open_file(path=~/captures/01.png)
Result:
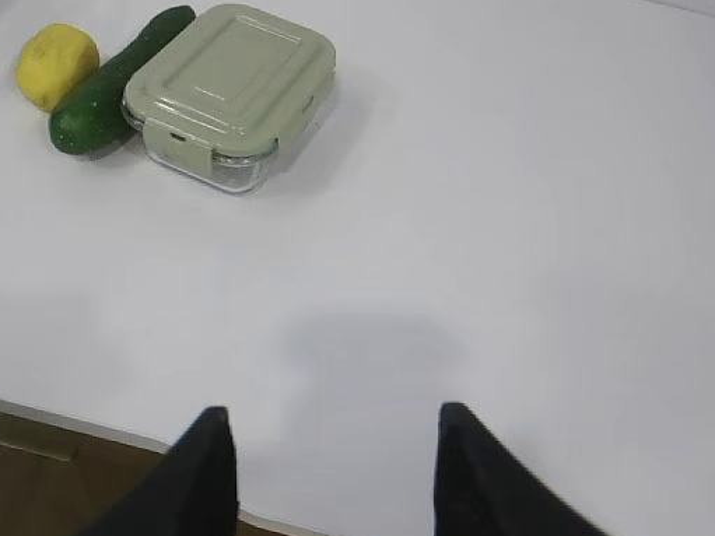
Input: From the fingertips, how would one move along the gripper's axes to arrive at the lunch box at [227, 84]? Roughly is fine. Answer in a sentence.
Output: The fingertips need to go 2 inches to the left, 1 inch up and 14 inches forward.
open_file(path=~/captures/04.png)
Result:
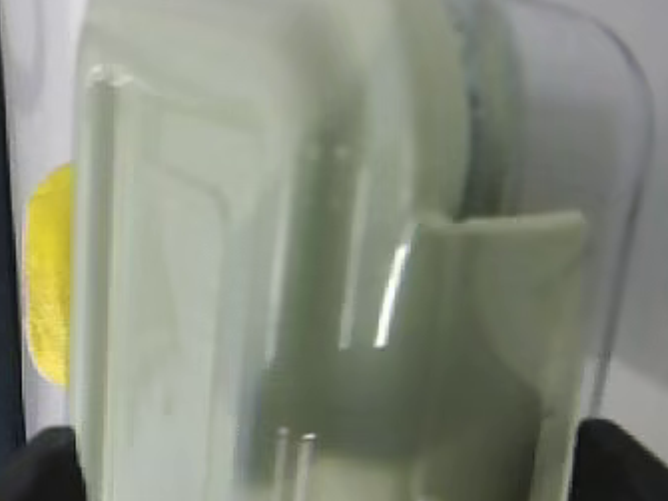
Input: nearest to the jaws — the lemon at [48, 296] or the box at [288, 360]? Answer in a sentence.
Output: Go with the box.
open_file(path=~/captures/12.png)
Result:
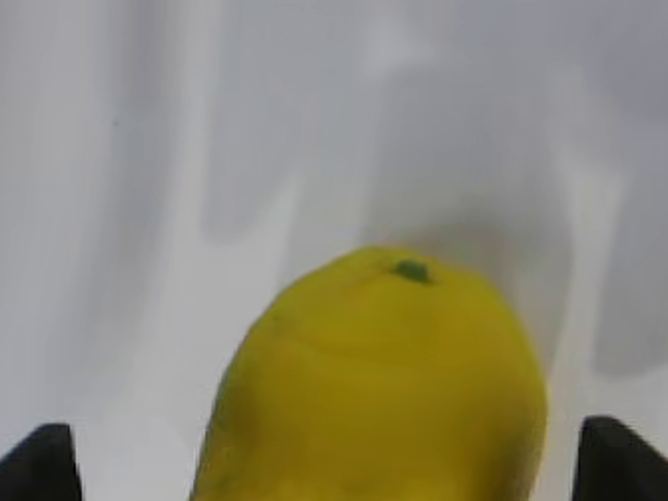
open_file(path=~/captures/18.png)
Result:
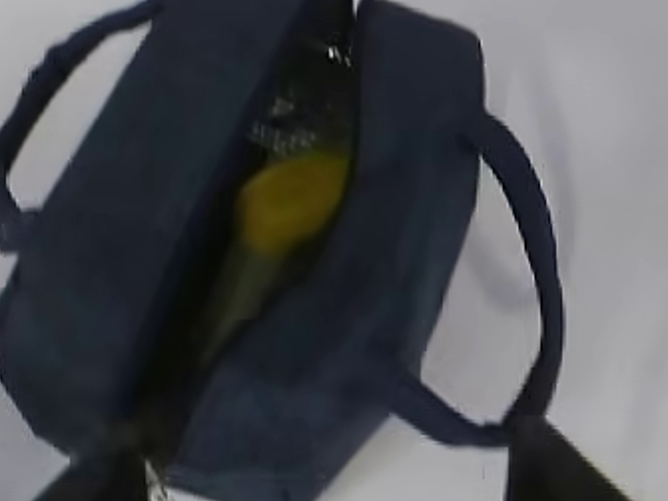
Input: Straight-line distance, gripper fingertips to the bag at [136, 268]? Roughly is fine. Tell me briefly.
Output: roughly 10 inches
